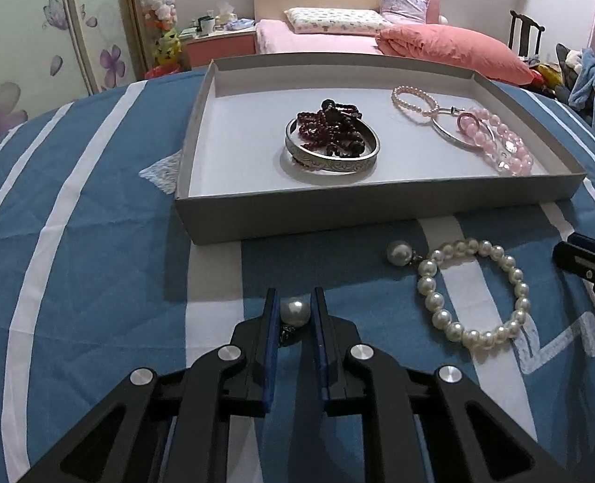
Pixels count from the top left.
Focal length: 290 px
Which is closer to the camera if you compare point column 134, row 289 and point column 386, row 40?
Point column 134, row 289 is in front.
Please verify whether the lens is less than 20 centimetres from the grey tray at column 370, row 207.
Yes.
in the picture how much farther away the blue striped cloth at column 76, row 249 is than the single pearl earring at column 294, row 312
Roughly 2.3 centimetres farther from the camera.
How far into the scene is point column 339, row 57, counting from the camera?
I'd say 25.2 centimetres.
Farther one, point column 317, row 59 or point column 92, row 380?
Point column 317, row 59, by depth.
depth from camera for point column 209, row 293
13.0 centimetres from the camera.
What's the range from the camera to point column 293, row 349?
11.6 centimetres or so.
